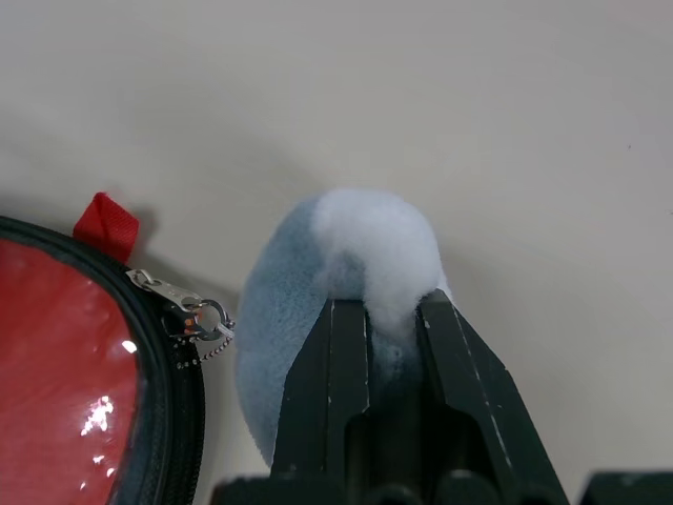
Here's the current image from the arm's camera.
Distance of the grey-white fluffy pom-pom at (348, 264) from the lens, in millimetres?
Answer: approx. 87 mm
What's the z-distance of the spot at (126, 246) from the camera, in millimetres?
Answer: approx. 182 mm
Which is the more faraway one, the spot at (171, 448) or the spot at (312, 303)?
Answer: the spot at (171, 448)
How much distance separates the camera from the spot at (165, 370), in millimetres?
Answer: approx. 156 mm
